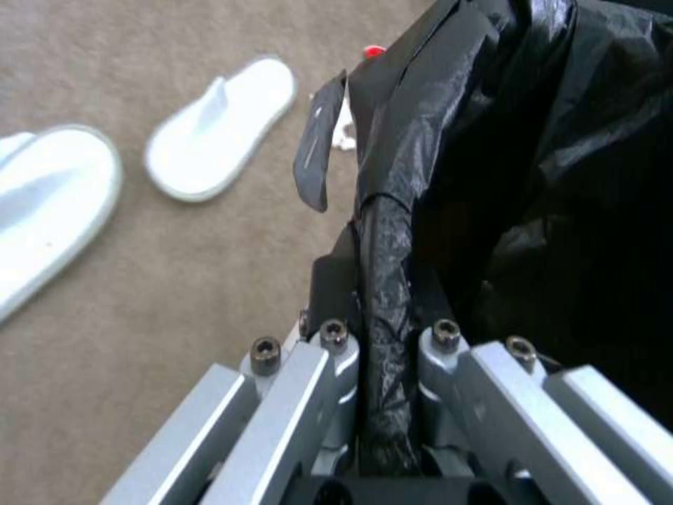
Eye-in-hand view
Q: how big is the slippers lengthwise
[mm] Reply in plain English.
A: It comes to about 261 millimetres.
